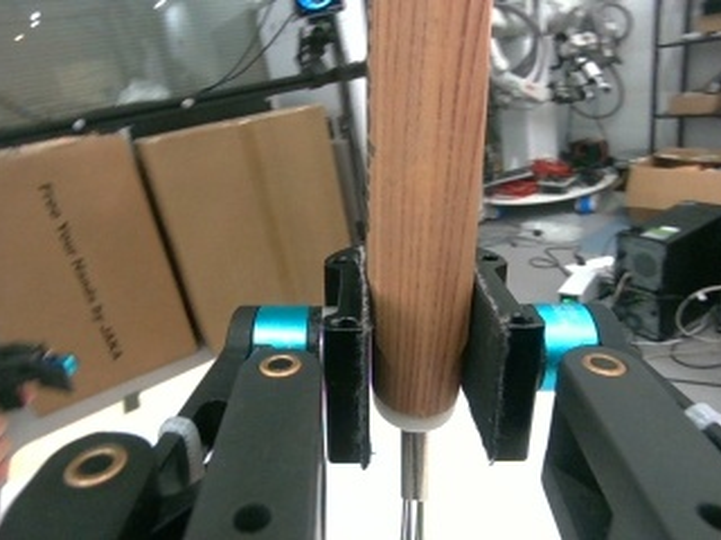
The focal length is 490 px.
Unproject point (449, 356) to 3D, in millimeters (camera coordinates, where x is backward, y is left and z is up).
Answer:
(-92, -17, -16)

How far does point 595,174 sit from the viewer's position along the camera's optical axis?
2932 mm

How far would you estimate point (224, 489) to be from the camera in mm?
49

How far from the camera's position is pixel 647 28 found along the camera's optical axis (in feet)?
9.141

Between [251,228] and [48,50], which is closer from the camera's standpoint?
[251,228]

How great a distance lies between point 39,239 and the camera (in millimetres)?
1707

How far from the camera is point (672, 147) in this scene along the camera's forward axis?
2928mm

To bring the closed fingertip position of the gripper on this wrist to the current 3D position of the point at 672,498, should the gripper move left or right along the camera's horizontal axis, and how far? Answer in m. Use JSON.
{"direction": "right", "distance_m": 0.021}

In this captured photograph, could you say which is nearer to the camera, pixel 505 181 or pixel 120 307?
pixel 120 307

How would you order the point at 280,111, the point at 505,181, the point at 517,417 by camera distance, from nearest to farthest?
the point at 517,417, the point at 280,111, the point at 505,181

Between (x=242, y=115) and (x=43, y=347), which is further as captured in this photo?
(x=242, y=115)

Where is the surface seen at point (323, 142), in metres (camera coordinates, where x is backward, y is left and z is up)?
(-2.091, 0.158, 0.544)

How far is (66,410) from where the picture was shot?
1800 millimetres

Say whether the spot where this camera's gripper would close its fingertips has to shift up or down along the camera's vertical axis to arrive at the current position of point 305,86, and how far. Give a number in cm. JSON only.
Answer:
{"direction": "up", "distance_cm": 51.0}

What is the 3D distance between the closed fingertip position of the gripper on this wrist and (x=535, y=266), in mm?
2335

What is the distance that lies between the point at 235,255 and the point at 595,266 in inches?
58.54

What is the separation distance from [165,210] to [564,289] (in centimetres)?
152.1

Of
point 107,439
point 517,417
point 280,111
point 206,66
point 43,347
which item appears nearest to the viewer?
point 107,439

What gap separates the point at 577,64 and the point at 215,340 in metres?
2.487

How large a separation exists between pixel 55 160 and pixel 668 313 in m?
2.108

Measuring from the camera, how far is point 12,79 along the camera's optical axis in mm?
2150

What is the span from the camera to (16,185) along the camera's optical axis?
164.2 centimetres

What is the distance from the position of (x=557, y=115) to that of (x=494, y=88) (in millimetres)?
583

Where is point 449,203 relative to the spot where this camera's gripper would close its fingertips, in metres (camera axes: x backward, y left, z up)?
(0.030, -0.006, 0.017)

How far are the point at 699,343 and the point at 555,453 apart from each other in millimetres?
1822

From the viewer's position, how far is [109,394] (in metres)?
1.865

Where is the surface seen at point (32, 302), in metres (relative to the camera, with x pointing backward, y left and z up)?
(-1.738, 1.169, -0.117)
